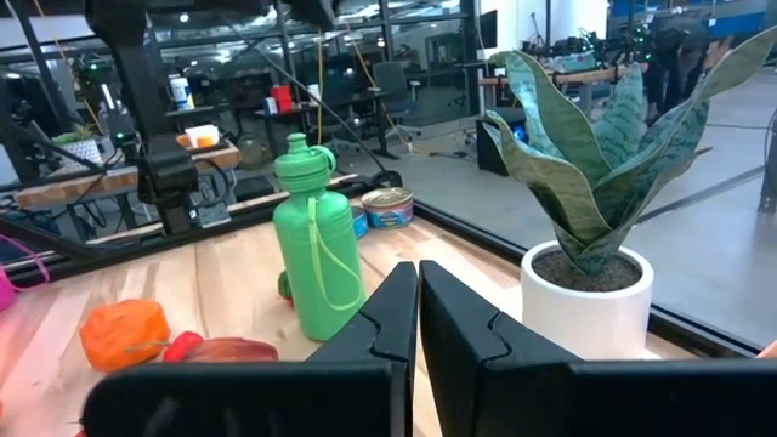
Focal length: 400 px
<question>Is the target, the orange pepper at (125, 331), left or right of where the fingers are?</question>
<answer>left</answer>
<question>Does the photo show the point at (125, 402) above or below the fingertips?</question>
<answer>below</answer>
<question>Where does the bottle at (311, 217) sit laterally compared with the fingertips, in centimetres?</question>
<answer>left 7.5 centimetres</answer>
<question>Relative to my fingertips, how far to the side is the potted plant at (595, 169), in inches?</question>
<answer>right 5.0 inches</answer>
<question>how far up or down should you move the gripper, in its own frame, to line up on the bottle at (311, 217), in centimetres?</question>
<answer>down 6.4 centimetres</answer>
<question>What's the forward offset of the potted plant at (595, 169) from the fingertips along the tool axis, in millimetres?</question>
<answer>around 158 millimetres</answer>
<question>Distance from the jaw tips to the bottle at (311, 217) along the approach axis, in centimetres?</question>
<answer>around 21.9 centimetres</answer>
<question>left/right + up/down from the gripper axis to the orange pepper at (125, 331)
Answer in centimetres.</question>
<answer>left 25.6 centimetres, then down 17.6 centimetres</answer>
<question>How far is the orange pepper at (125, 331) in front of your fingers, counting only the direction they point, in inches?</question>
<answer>around 8.3 inches</answer>
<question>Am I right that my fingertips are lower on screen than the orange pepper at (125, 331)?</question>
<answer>no</answer>
